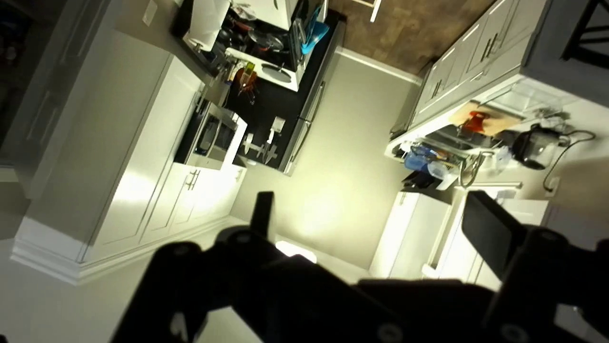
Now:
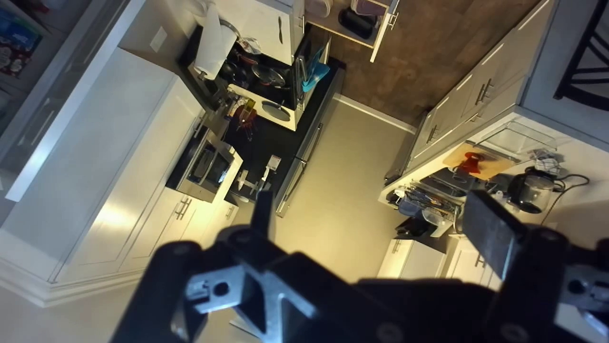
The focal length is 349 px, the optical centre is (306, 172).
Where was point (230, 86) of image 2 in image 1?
[228, 50]
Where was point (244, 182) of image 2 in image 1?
[250, 145]
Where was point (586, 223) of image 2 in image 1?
[589, 179]
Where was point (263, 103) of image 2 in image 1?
[263, 65]
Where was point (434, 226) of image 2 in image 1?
[439, 180]
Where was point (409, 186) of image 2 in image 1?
[415, 141]
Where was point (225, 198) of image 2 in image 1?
[233, 162]
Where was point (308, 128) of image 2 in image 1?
[310, 88]
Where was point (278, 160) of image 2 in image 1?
[282, 121]
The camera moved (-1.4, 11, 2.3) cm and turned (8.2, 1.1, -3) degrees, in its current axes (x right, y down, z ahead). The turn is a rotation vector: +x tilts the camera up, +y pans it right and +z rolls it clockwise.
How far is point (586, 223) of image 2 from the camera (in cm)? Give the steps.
Same point in image 1: (589, 179)
Lens distortion: small
Corrected for the turn = (589, 179) rotated by (-8.2, -1.1, 3) degrees = (580, 244)
Parallax in y = 244 - 223 = 21 px
Pixels from centre = 244 - 172 = 72 px
Depth = (focal length * move down - pixels from centre * move ahead) / parallax = (349 * 11 - 72 * 2.3) / 21 = (3839 - 165.6) / 21 = 3673.4 / 21 = 174.9 cm
